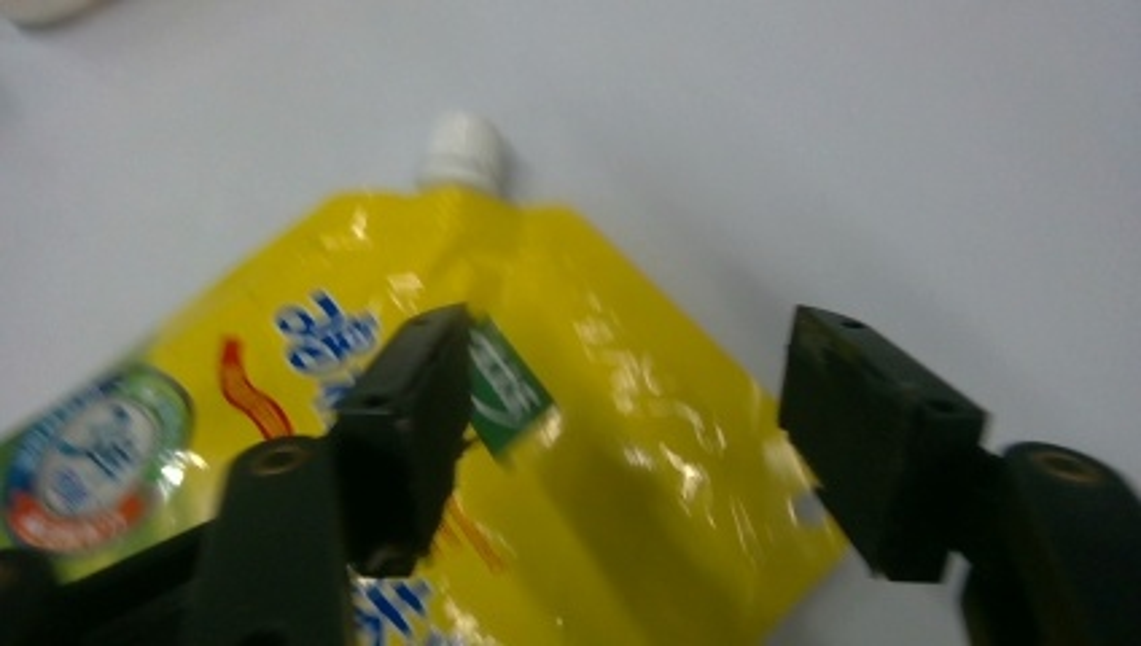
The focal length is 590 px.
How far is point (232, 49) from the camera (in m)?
0.197
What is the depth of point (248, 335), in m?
0.141
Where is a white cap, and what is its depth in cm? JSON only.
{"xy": [464, 157], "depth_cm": 14.9}
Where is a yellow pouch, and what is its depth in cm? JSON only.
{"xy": [622, 536], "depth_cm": 12.6}
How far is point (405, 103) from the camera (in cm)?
18.6
